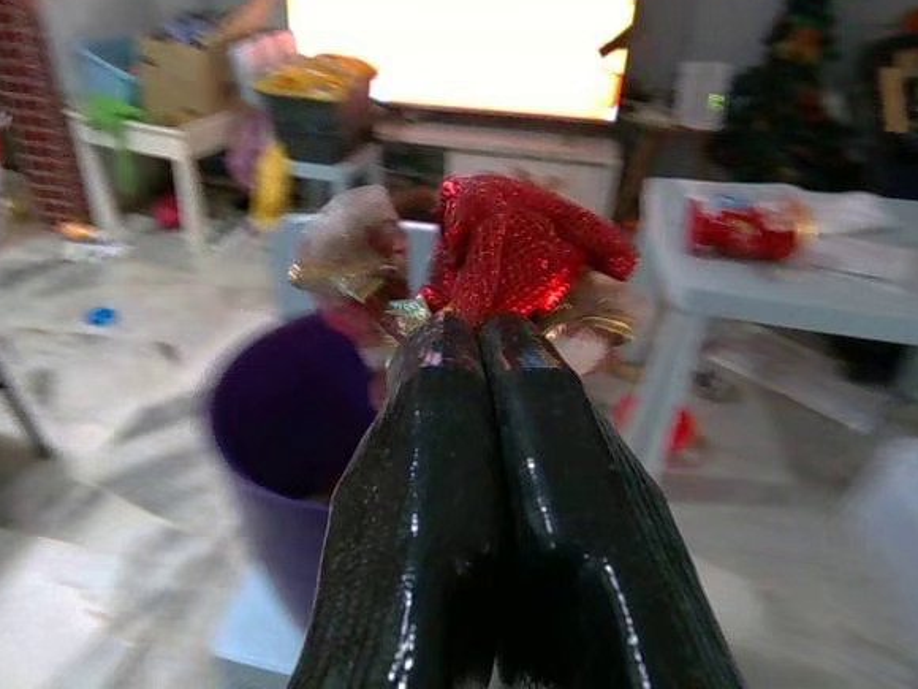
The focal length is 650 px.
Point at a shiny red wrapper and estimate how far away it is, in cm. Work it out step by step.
Location: (521, 246)
Edges: (440, 239), (629, 276)
Size in pixels = √((629 − 440)² + (276 − 239)²) = 193 px
Real size ≈ 3.7 cm
Distance from the camera = focal length × real size / size in pixels = 650 × 3.7 / 193 = 12.5 cm
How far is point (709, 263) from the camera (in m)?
1.03
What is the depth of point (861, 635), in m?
0.95
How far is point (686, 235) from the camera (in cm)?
105.5
